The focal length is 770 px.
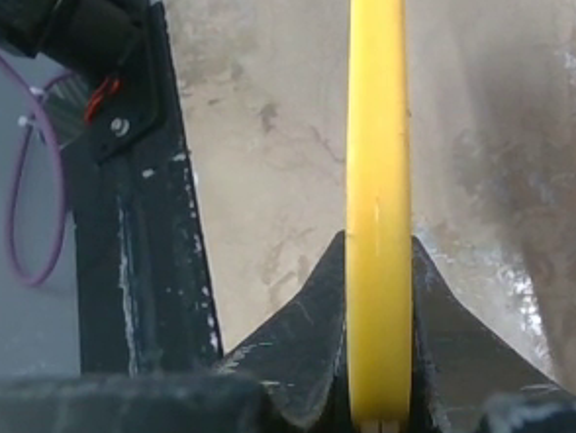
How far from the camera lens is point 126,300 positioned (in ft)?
1.733

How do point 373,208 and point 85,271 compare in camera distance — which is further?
point 85,271

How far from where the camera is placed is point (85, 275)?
56.7 centimetres

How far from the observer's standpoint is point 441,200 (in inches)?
15.71

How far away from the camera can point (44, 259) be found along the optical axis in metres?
0.608

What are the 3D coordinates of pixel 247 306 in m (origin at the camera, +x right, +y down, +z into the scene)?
(-0.022, 0.052, 0.465)

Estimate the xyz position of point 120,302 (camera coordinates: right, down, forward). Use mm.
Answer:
(-109, 56, 532)

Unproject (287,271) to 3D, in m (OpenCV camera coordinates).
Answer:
(0.000, 0.031, 0.454)

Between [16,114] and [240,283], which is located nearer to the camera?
[240,283]

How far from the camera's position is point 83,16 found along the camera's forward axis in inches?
23.12

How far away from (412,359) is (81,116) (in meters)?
0.597

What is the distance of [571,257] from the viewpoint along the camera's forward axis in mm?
342

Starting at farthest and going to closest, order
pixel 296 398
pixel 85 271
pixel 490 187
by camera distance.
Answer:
pixel 85 271 → pixel 490 187 → pixel 296 398

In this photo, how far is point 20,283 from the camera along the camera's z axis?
2.026 ft

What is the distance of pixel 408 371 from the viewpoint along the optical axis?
8.3 centimetres

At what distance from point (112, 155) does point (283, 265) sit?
0.667 ft

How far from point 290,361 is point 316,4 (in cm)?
45.8

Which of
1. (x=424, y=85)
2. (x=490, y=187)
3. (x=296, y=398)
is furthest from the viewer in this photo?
(x=424, y=85)

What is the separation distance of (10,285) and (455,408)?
59.7 centimetres

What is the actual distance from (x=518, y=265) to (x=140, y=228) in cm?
28.4

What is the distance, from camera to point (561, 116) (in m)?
0.369

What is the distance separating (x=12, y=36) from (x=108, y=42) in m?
0.076

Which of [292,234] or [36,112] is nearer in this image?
[292,234]
